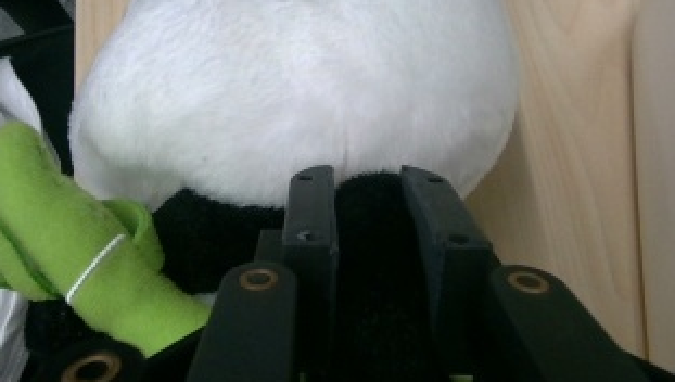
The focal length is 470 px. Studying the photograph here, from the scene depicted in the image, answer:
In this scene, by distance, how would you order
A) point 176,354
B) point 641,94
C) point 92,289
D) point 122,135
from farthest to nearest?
point 641,94 → point 122,135 → point 92,289 → point 176,354

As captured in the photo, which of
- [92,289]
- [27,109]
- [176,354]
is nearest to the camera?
[176,354]

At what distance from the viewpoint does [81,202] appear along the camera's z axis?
0.099 metres

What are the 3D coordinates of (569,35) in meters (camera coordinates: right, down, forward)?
(0.103, -0.069, 0.209)

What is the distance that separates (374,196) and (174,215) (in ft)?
0.164

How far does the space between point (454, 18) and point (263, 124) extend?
64 millimetres

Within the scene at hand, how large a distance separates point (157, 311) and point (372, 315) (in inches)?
1.69

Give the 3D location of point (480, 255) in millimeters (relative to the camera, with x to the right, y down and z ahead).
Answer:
(23, 10, 77)

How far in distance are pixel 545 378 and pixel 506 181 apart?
15.6 cm

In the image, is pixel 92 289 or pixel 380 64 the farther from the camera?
pixel 380 64

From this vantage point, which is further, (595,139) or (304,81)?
(595,139)

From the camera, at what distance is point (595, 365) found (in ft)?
0.187

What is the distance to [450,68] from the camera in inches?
5.10

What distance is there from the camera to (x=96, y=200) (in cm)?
10.5

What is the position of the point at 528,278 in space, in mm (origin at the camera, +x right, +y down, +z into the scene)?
(29, 13, 75)

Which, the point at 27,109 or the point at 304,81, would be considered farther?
the point at 27,109

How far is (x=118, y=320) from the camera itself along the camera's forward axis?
9.3cm

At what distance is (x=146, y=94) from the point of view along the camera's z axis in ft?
0.370

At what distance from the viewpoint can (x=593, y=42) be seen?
20.8 centimetres

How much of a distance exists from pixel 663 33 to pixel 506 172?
91 mm

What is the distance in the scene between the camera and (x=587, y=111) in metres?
0.203

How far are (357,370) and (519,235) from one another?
0.133 metres

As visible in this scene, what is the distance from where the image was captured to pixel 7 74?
12.58 inches
